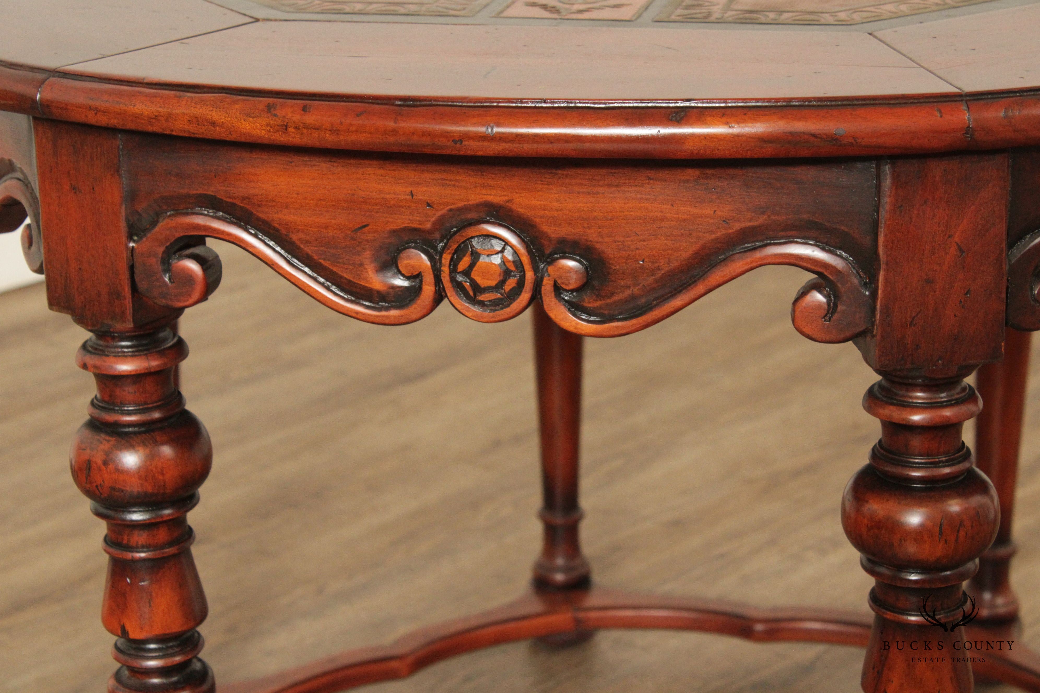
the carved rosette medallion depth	4 feet
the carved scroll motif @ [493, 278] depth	4 feet
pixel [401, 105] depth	4 feet
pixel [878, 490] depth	5 feet
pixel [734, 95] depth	4 feet
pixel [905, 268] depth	4 feet
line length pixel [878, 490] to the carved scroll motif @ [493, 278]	1 foot
